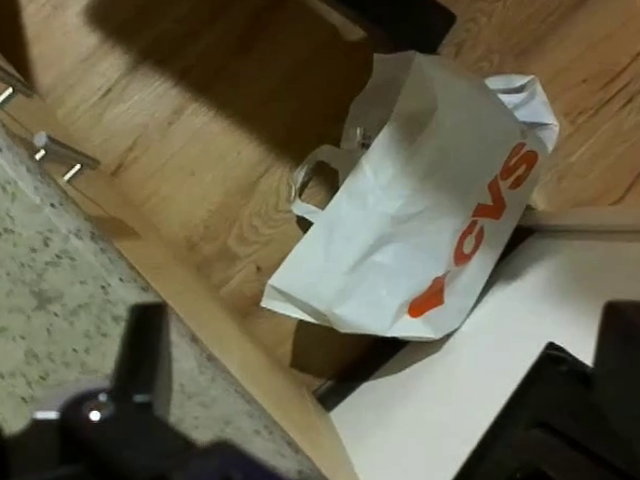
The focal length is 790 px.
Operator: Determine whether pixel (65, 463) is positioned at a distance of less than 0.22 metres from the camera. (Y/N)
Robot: Y
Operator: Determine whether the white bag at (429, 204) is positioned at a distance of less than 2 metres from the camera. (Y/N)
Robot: Y
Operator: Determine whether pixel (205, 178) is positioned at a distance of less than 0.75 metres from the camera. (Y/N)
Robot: N
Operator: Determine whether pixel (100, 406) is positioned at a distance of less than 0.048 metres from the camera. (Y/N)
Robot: N
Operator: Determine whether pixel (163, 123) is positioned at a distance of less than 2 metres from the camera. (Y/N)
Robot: Y
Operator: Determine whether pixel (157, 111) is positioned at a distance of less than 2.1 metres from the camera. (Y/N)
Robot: Y
